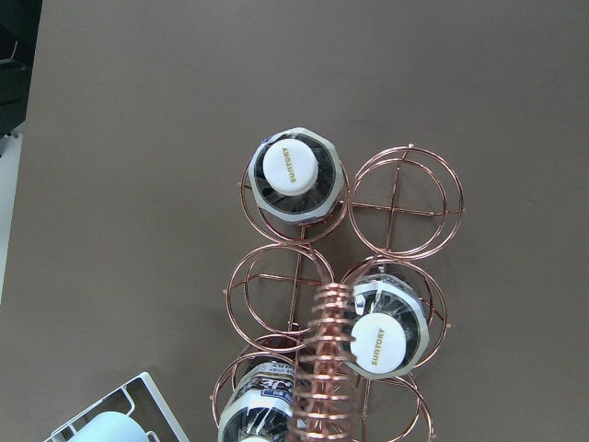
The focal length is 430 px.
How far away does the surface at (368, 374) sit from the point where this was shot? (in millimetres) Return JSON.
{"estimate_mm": 256}
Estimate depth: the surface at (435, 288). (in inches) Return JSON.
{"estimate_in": 16.4}
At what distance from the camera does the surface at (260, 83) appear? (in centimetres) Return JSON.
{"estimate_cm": 46.2}
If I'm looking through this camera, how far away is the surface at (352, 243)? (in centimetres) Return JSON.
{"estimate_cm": 44.6}
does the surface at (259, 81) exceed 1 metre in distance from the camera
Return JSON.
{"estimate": false}
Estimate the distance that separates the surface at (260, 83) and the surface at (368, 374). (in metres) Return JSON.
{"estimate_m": 0.327}
